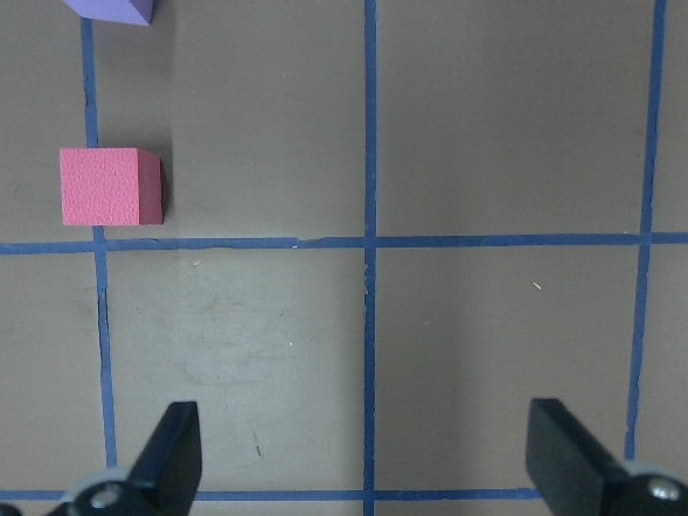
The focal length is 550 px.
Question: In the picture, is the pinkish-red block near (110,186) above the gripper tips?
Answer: yes

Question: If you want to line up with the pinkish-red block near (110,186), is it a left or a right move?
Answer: left

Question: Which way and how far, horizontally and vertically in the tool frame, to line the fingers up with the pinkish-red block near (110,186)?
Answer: left by 7.2 in and up by 2.1 in

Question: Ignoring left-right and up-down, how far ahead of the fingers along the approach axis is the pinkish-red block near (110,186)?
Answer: 10.8 in

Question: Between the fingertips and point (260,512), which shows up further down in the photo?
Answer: point (260,512)

